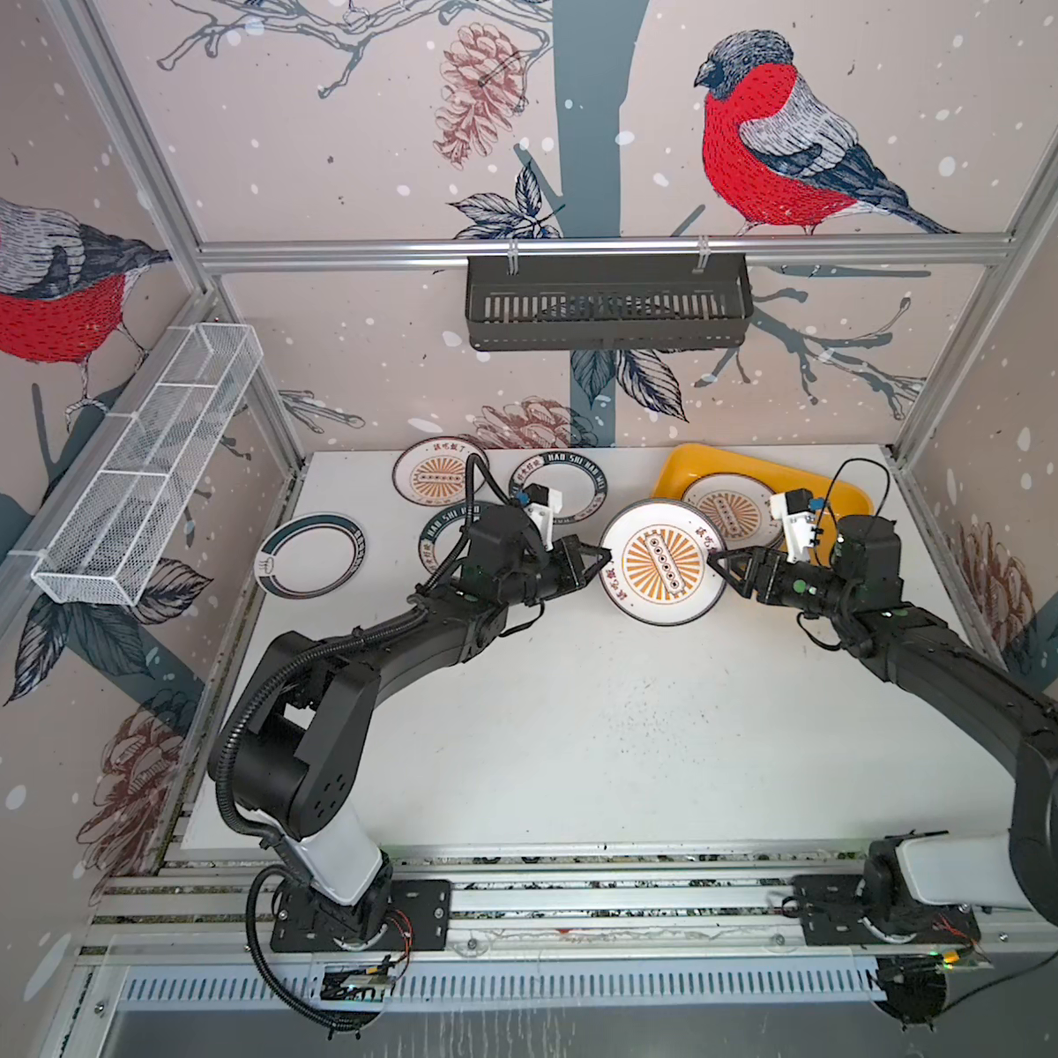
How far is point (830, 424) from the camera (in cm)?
122.0
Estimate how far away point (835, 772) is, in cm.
85.8
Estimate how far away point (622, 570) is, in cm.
86.9
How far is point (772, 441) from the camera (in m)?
1.254
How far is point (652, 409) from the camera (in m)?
1.208
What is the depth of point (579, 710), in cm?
90.7
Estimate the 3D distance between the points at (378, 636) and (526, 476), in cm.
65.2
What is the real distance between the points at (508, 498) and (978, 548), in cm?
79.0
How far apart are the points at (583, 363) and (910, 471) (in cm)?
68.7
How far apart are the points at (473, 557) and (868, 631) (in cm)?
42.3
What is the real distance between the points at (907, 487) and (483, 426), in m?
0.823
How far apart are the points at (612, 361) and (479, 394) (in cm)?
24.9
